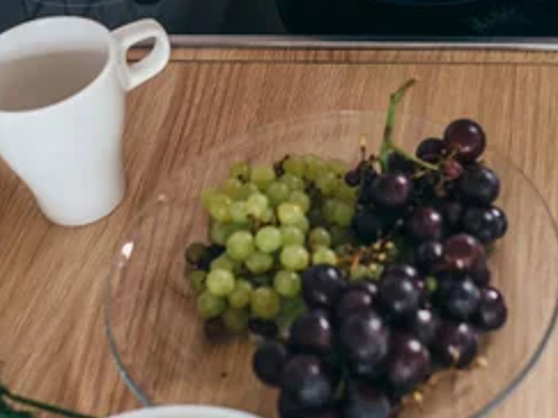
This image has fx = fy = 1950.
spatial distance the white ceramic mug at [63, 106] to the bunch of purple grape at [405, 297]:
227 mm
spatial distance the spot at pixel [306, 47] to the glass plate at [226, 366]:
271 mm
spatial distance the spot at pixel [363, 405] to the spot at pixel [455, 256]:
101 mm
